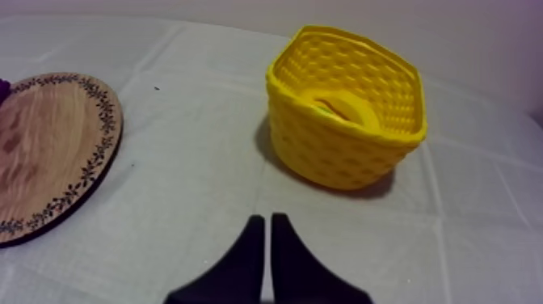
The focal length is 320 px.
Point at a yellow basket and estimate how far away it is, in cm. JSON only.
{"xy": [334, 72], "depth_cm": 46.1}
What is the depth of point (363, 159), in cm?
30.6
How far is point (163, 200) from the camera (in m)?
0.305
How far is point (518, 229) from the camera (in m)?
0.366
